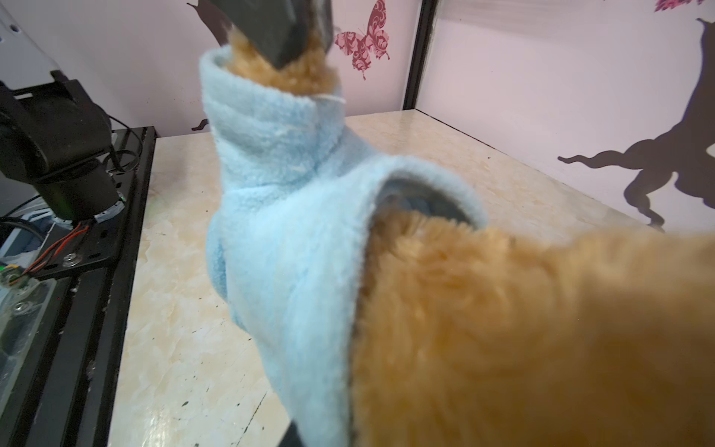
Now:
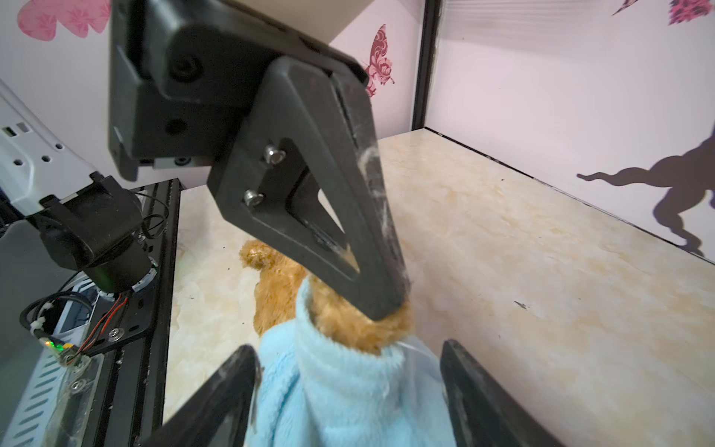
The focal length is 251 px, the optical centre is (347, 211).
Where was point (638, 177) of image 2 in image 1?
[613, 160]
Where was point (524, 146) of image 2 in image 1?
[510, 129]
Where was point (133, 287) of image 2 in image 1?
[96, 217]
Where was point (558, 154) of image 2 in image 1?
[542, 137]
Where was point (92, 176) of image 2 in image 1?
[53, 74]
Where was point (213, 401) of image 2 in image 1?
on the gripper
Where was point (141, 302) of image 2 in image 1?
[104, 233]
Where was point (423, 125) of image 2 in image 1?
[415, 106]
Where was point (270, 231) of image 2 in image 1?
moved
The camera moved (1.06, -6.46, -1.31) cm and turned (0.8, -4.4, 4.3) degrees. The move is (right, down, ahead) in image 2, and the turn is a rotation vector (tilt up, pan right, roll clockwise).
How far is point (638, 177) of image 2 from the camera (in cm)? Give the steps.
Match in image 1: (613, 160)
Lens distortion: small
With the camera's turn undone = (613, 160) rotated by (-0.8, 4.4, -4.3) degrees = (651, 137)
Shift in y = 137 - 177 = -40 px
Pixels from centre = 137 - 211 = -74 px
Depth = (focal length · move down - pixels from centre · move ahead) / shift = (251 · (-6.46) - (-74) · (-1.31)) / (-40) = (-1621.46 - 96.94) / (-40) = -1718.4 / (-40) = 43.0 cm
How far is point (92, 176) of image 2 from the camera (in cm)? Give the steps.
Match in image 1: (53, 74)
Lens distortion: small, but non-square pixels can throw off triangulation
Depth by eye ≈ 28.4 cm
